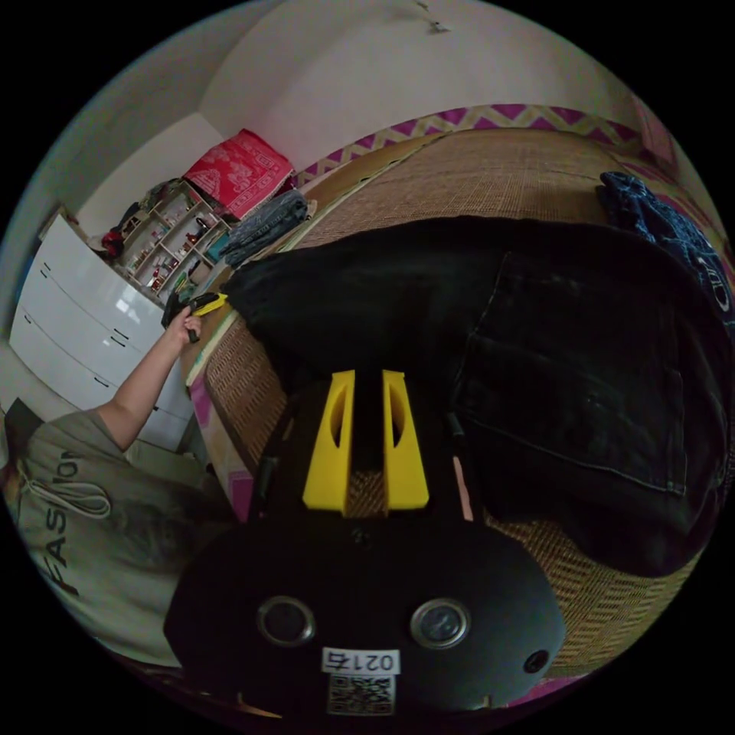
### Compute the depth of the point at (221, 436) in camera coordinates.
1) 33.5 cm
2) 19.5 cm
1) 33.5 cm

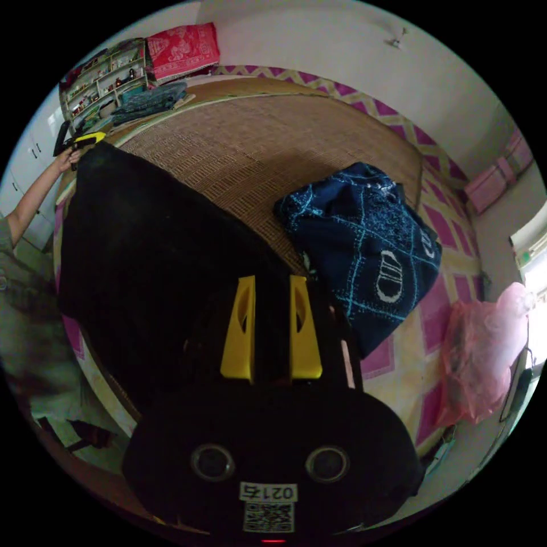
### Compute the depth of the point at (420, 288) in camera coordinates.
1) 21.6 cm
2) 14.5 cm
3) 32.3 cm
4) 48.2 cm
1) 21.6 cm

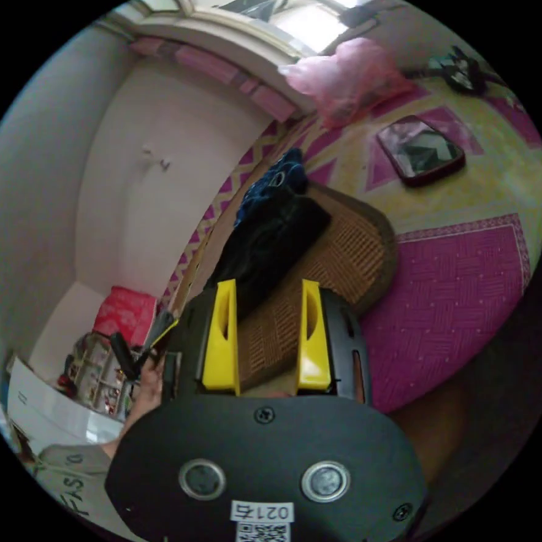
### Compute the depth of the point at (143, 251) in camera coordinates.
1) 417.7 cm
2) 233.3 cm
2) 233.3 cm

